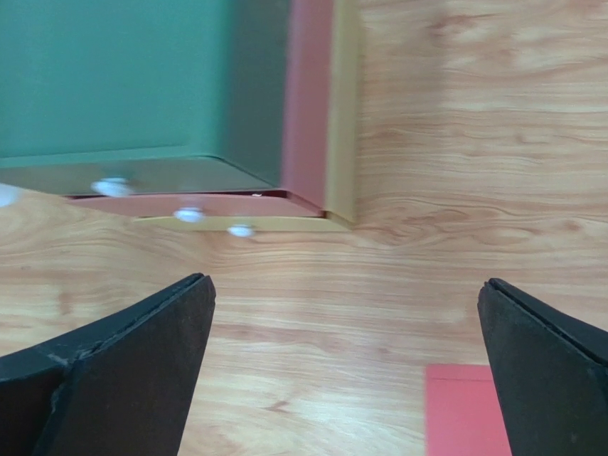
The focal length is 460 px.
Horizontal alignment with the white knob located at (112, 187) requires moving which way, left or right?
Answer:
left
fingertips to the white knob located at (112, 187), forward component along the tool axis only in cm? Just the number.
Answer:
11.3
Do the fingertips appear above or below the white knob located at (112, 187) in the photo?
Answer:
below
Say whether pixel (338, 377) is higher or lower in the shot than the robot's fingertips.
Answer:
lower
